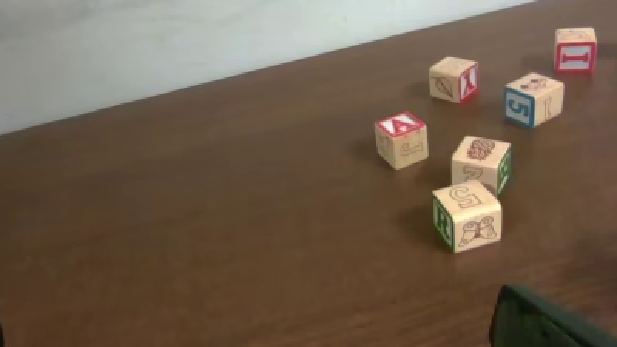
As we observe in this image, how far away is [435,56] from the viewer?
0.561m

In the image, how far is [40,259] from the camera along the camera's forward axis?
0.385 m

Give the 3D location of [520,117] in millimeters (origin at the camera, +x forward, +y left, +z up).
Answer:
(427, -171, 46)

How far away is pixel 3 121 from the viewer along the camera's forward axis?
596 millimetres

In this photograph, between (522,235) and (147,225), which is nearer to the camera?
(522,235)

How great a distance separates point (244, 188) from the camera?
16.54 inches

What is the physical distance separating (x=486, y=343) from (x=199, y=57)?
457 millimetres

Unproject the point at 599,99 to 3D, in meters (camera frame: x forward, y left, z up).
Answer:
(0.442, -0.240, 0.063)

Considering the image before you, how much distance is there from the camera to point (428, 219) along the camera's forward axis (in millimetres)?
359

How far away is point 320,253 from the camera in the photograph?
347mm

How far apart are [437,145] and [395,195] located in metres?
0.070

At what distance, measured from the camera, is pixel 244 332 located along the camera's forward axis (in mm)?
304

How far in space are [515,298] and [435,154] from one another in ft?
1.083

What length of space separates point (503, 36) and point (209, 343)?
464 mm

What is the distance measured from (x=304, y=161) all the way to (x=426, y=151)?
10.1cm

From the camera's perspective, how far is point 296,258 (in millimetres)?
346

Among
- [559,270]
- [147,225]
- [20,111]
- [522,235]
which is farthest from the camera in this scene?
[20,111]

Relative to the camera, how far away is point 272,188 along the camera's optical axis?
41.4 cm

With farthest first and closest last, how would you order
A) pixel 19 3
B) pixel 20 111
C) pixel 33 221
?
pixel 20 111 > pixel 19 3 > pixel 33 221

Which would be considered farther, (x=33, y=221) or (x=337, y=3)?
(x=337, y=3)

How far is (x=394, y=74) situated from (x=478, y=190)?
246 mm

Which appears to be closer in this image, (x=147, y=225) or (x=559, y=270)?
(x=559, y=270)

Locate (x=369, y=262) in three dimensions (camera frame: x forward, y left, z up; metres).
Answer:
(0.335, -0.038, -0.057)
